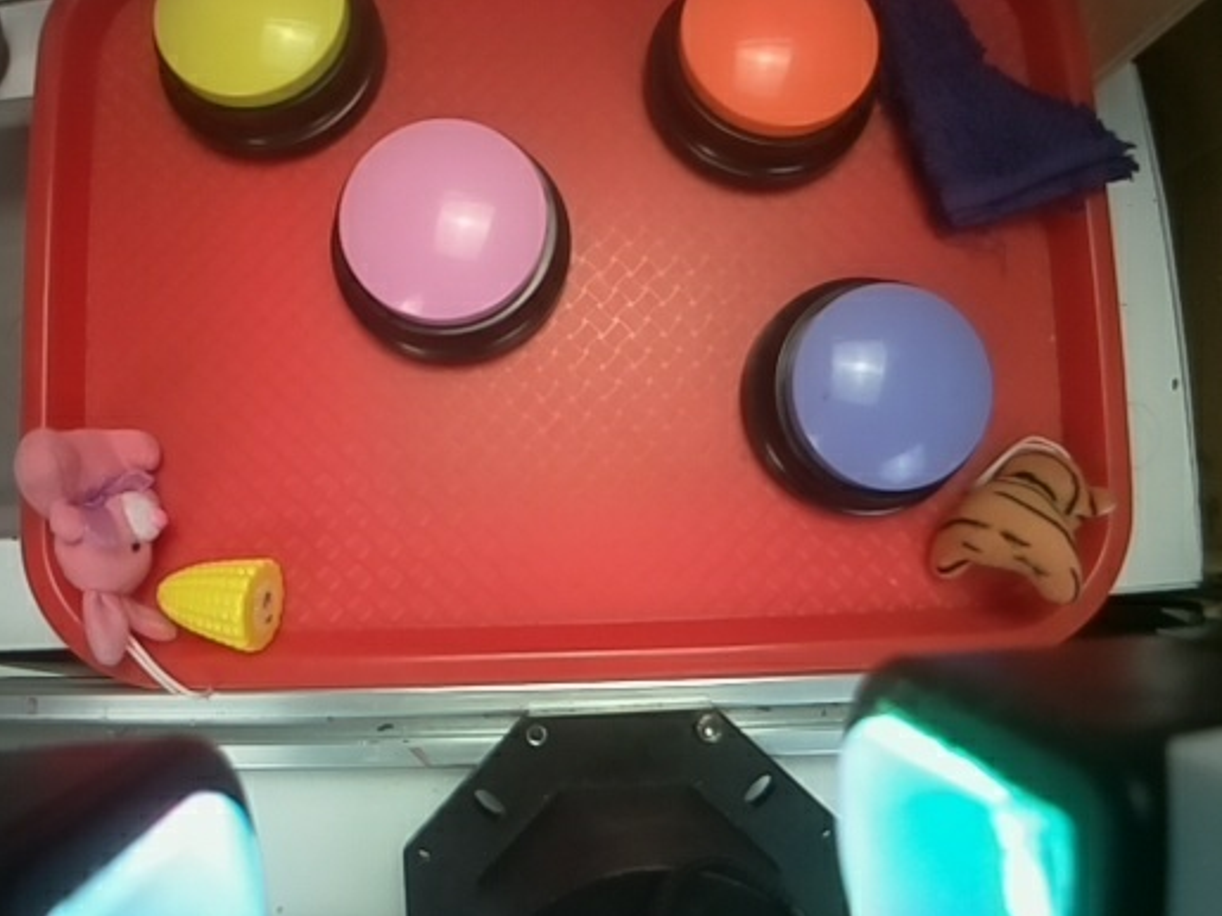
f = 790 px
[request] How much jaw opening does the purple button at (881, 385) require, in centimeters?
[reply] About 7.5 cm.
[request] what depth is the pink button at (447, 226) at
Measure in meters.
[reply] About 0.264 m.
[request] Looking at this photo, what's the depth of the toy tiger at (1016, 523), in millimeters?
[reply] About 266 mm.
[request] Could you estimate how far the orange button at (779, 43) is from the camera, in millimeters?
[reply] About 266 mm.
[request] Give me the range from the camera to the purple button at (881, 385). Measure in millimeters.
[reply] About 265 mm.
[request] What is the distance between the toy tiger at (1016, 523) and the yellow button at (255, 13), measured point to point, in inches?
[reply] About 12.7 in.
